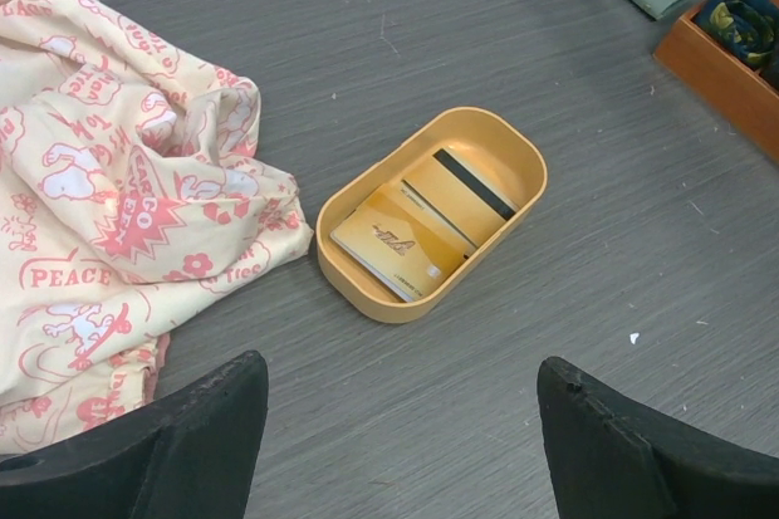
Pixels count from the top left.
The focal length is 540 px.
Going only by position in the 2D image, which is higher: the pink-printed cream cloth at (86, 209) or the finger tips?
The pink-printed cream cloth at (86, 209)

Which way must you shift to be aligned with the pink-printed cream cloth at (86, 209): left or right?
Left

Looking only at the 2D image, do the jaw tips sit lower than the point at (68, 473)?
No

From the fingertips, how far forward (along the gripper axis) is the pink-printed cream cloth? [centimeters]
About 16.3 centimeters

